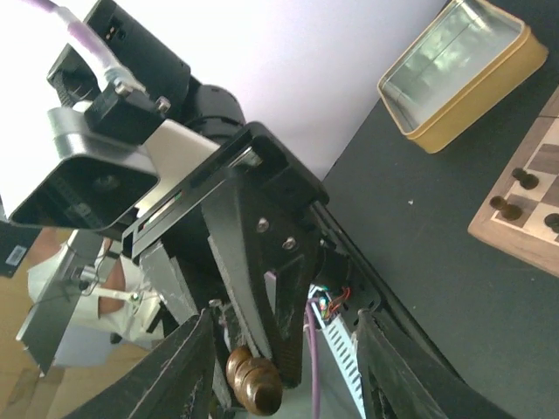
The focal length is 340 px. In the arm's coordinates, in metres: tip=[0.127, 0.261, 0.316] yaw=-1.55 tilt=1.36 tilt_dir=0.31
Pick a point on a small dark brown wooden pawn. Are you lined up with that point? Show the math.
Small dark brown wooden pawn: pixel (528, 181)
Going straight down, the gripper lands: right of the picture
Gap right in the picture ≈ 0.040 m (measured parallel to the ground, though from here the point appears left of the landing spot)
Gap up in the picture ≈ 0.212 m
Picture right, in the arm's axes = (cos(yaw), sin(yaw)) = (cos(-1.55), sin(-1.55)) = (0.021, -1.000)
Picture up, in the arm's axes = (-sin(yaw), cos(yaw)) = (1.000, 0.021)
Move = gap right × picture right + gap up × picture up = 0.040 × (0.021, -1.000) + 0.212 × (1.000, 0.021) = (0.213, -0.036) m
New position = tip + move = (0.127, 0.261) + (0.213, -0.036) = (0.340, 0.225) m
Length of the move = √(0.213² + (-0.036)²) = 0.216 m
Lined up (within 0.02 m)? 0.216 ≥ 0.02, so no
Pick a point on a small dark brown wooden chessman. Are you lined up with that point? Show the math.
Small dark brown wooden chessman: pixel (509, 211)
Going straight down, the gripper lands: right of the picture
Gap right in the picture ≈ 0.012 m (measured parallel to the ground, though from here the point appears left of the landing spot)
Gap up in the picture ≈ 0.192 m
Picture right, in the arm's axes = (cos(yaw), sin(yaw)) = (cos(-1.55), sin(-1.55)) = (0.021, -1.000)
Picture up, in the arm's axes = (-sin(yaw), cos(yaw)) = (1.000, 0.021)
Move = gap right × picture right + gap up × picture up = 0.012 × (0.021, -1.000) + 0.192 × (1.000, 0.021) = (0.192, -0.008) m
New position = tip + move = (0.127, 0.261) + (0.192, -0.008) = (0.319, 0.253) m
Length of the move = √(0.192² + (-0.008)²) = 0.192 m
Lined up (within 0.02 m)? 0.192 ≥ 0.02, so no
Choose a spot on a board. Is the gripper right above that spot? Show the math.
Board: pixel (525, 237)
Going straight down, the gripper lands: right of the picture
Gap right in the picture ≈ 0.008 m (measured parallel to the ground, though from here the point appears left of the landing spot)
Gap up in the picture ≈ 0.168 m
Picture right, in the arm's axes = (cos(yaw), sin(yaw)) = (cos(-1.55), sin(-1.55)) = (0.021, -1.000)
Picture up, in the arm's axes = (-sin(yaw), cos(yaw)) = (1.000, 0.021)
Move = gap right × picture right + gap up × picture up = 0.008 × (0.021, -1.000) + 0.168 × (1.000, 0.021) = (0.168, -0.004) m
New position = tip + move = (0.127, 0.261) + (0.168, -0.004) = (0.295, 0.257) m
Length of the move = √(0.168² + (-0.004)²) = 0.168 m
Lined up (within 0.02 m)? 0.168 ≥ 0.02, so no
